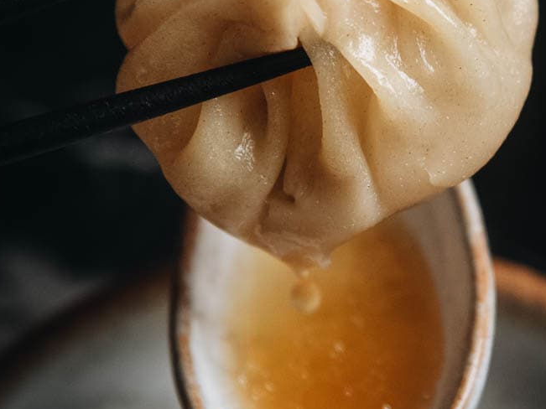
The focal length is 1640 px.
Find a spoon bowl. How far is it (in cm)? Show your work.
Pixel: (212, 372)
Opposite edges: (182, 402), (493, 299)
Size in pixels = √((493 − 182)² + (402 − 299)²) = 328 px
Actual size ≈ 4.4 cm
Depth = focal length × actual size ÷ size in pixels = 1640 × 4.4 ÷ 328 = 22.0 cm
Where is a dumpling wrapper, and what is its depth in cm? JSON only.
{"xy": [364, 33], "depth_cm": 19.4}
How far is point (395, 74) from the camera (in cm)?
19.5
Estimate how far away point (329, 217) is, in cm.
20.0
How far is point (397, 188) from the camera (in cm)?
19.9
